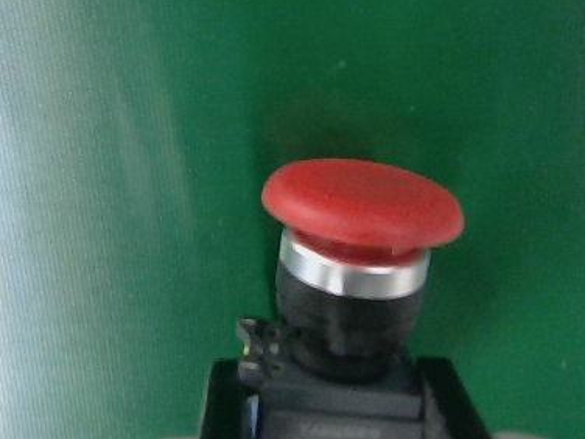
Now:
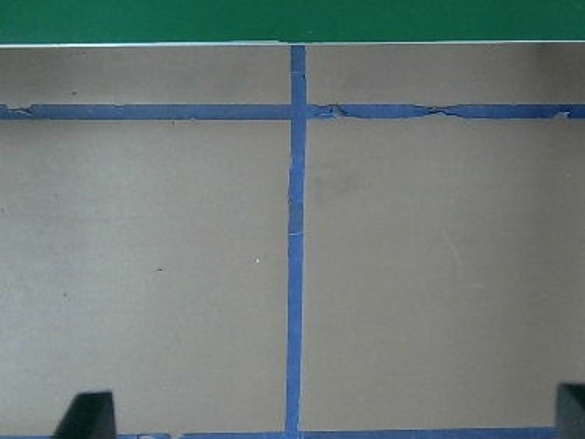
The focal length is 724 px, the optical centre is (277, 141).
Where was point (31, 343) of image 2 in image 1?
out of view
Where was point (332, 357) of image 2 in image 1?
out of view
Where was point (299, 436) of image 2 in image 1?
out of view
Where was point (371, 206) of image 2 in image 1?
out of view
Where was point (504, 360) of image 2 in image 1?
out of view
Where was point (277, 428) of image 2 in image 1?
out of view
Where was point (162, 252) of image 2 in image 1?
out of view
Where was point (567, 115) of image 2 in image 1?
out of view
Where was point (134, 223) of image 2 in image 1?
out of view
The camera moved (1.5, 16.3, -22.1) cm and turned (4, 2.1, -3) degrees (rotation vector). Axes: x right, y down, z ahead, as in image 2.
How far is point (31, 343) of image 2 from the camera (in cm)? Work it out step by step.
Match in image 1: out of view, so can't triangulate
Depth by eye ≈ 50.1 cm
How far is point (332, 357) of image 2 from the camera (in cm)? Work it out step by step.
Match in image 1: out of view, so can't triangulate
Depth by eye ≈ 51.3 cm
